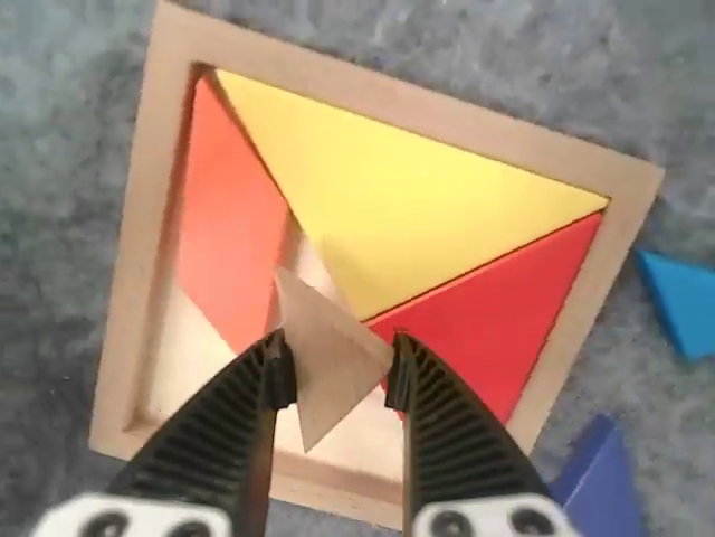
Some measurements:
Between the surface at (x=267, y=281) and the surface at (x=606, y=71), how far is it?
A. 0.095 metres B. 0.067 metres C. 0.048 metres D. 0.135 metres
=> A
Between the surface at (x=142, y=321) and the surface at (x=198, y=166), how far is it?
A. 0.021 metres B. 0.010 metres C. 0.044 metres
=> C
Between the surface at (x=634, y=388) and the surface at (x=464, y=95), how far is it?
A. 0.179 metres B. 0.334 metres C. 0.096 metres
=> C
